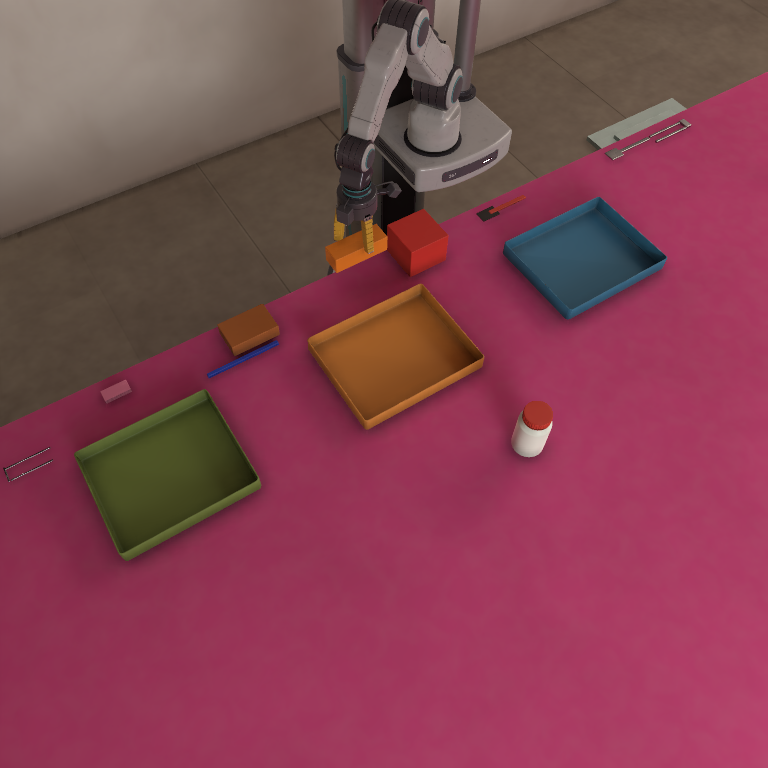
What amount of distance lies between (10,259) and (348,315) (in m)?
1.759

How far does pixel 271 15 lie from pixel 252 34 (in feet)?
0.336

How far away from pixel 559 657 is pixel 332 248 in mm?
982

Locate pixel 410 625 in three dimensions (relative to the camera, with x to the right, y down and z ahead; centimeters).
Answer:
(5.0, 45.2, 135.3)

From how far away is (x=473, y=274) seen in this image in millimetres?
1821

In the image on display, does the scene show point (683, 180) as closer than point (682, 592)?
No

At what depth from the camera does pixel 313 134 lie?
3.228 m

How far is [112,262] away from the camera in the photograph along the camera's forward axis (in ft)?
9.208

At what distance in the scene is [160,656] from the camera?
1318 mm

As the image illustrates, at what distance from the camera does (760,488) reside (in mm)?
1513

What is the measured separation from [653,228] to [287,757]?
152.9cm

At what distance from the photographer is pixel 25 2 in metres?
2.303

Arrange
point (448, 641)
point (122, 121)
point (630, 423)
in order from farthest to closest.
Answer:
point (122, 121) > point (630, 423) > point (448, 641)

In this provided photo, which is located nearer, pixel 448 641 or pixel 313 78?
pixel 448 641

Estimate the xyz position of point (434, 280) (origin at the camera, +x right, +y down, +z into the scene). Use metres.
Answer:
(0.126, -0.259, 1.809)

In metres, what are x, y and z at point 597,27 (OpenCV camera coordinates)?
(1.093, -1.826, 3.704)

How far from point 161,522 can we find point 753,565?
3.863 feet

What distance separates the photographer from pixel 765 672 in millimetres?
1316

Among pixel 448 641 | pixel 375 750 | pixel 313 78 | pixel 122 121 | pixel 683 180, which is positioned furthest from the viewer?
pixel 313 78

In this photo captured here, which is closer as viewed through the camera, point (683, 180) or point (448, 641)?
point (448, 641)

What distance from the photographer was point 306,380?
164.4 centimetres

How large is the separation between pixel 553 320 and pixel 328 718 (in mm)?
1016

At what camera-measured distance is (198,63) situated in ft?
9.131
